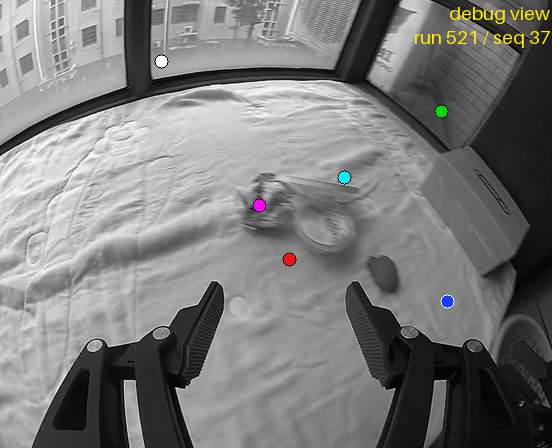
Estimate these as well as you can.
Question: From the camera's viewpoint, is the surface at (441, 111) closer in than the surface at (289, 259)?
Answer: No.

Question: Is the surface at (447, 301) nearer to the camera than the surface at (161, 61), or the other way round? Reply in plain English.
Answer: The nearer one is the surface at (447, 301).

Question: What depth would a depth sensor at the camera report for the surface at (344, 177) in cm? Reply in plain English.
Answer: 35.7 centimeters.

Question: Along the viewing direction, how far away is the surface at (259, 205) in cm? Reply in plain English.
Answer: Looks like 25.5 centimeters.

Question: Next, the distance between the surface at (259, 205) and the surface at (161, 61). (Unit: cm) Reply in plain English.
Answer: It comes to 43.5 centimeters.

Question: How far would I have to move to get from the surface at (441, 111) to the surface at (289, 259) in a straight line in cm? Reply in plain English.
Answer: I'd say 112.9 centimeters.

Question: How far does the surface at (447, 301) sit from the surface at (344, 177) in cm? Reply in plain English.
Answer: ~24.2 centimeters

